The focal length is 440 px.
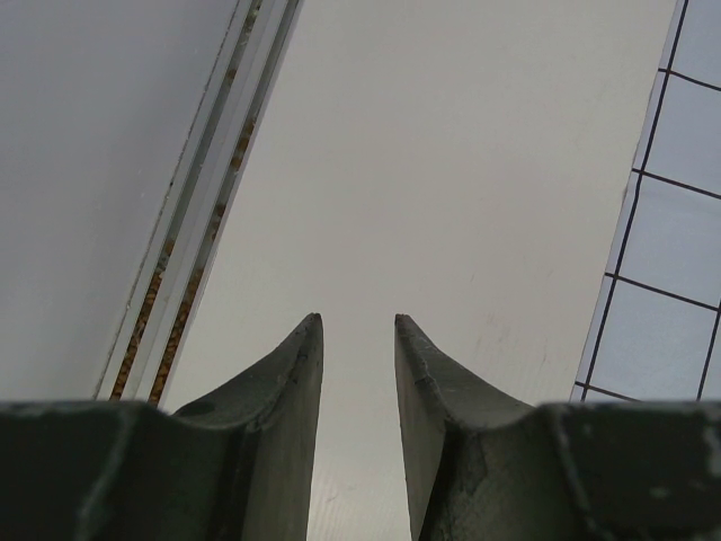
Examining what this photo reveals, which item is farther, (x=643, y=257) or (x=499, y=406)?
(x=643, y=257)

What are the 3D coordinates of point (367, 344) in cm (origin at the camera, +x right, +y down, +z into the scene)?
(0.3, 5.2, 31.2)

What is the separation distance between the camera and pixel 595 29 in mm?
333

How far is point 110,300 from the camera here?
13.41 inches

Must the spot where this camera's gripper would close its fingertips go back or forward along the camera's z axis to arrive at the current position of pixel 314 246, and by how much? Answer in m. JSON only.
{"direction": "forward", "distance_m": 0.166}

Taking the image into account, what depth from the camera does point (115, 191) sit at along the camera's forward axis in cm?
33.2

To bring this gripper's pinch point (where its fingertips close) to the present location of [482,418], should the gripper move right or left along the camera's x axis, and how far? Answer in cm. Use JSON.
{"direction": "right", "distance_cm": 2.0}

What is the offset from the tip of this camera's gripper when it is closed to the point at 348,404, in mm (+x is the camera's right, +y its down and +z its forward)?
(-8, 75, 159)

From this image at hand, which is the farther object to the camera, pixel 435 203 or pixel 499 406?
pixel 435 203

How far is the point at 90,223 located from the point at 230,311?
12.8 cm

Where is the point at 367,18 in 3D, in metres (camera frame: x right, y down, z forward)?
(0.003, -0.191, 0.329)

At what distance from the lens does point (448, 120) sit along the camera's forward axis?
0.33 meters

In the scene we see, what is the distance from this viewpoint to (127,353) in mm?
353

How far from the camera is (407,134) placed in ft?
1.06

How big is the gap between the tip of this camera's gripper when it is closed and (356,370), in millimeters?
169

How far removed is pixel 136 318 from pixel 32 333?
0.07 m

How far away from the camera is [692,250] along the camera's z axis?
32.3 cm

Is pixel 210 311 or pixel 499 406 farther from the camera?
pixel 210 311

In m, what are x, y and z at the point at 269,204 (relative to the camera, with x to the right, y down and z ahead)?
(-0.068, -0.048, 0.317)

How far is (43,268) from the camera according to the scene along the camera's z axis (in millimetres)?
315

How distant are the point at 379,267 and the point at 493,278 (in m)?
0.08

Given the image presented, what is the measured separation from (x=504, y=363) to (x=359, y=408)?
10.8 centimetres

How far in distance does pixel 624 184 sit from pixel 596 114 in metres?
0.06

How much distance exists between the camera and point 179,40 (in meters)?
0.35

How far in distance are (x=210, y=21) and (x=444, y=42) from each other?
193mm
